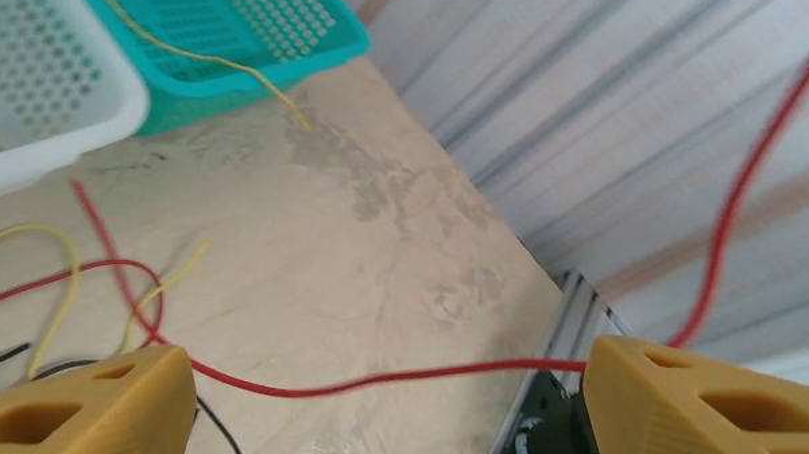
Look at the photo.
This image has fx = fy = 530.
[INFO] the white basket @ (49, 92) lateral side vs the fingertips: left
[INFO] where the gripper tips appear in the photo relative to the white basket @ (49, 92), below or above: below
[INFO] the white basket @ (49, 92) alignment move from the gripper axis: left 22.4 centimetres, then down 3.4 centimetres
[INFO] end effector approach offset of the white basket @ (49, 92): 26.4 centimetres
